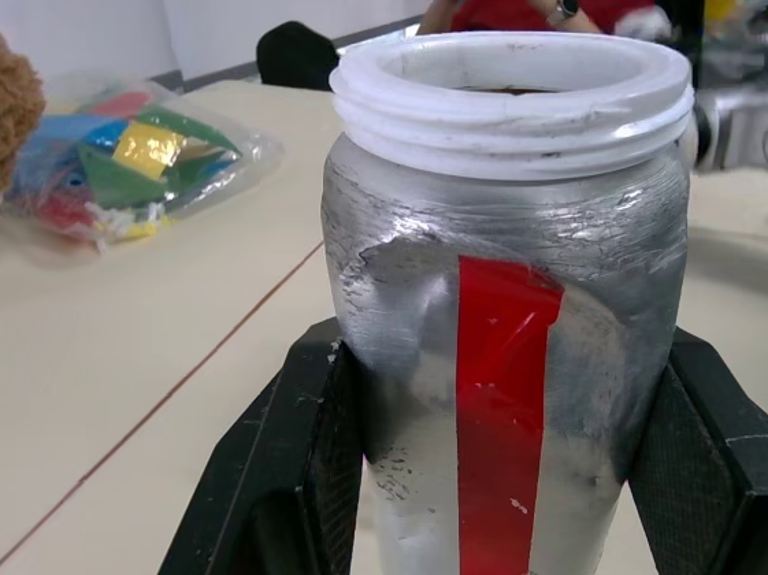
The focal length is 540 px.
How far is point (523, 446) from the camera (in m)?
0.070
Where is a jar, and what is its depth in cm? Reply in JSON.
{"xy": [504, 229], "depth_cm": 5.9}
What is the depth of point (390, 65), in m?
0.074
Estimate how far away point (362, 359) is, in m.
0.075
